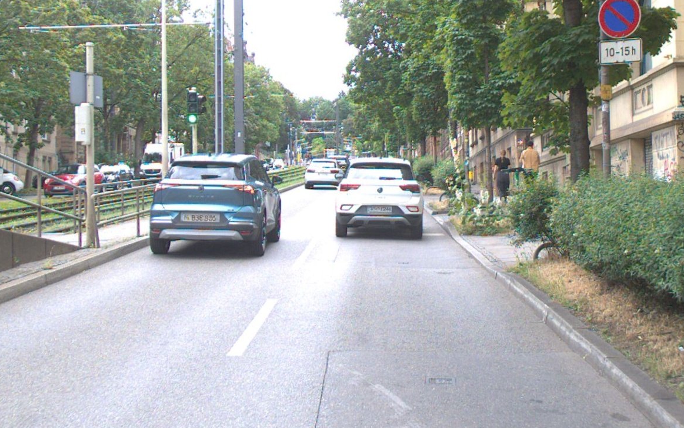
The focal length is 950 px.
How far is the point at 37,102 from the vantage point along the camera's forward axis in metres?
50.3

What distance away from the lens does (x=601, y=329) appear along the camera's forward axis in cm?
784

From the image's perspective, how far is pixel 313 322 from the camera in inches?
361

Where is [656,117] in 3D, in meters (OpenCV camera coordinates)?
(5.92, -1.72, 17.58)

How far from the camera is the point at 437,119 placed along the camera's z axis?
37102 mm

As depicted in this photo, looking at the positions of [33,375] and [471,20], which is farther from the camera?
[471,20]

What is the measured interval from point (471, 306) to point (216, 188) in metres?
5.19

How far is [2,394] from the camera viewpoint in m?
6.44

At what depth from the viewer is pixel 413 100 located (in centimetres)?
4321

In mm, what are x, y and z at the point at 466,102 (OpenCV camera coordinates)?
(2663, -2275, 20152)

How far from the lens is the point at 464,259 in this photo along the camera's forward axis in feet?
49.4

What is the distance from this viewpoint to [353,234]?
20008 mm

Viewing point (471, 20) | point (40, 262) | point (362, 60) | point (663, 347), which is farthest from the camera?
point (362, 60)

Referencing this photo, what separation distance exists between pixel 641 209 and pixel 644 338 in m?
1.13

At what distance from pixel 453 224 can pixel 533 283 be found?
34.0 feet

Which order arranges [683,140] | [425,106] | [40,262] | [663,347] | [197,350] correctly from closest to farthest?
[663,347] < [197,350] < [40,262] < [683,140] < [425,106]

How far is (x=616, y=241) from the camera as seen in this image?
7.28 m

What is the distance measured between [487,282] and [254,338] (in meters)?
4.61

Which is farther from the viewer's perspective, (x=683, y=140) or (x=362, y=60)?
(x=362, y=60)

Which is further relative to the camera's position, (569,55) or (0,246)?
(0,246)

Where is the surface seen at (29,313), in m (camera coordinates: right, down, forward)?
(-3.11, 0.93, 9.73)

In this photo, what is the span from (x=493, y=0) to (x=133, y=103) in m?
44.4

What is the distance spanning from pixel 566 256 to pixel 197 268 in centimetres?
515
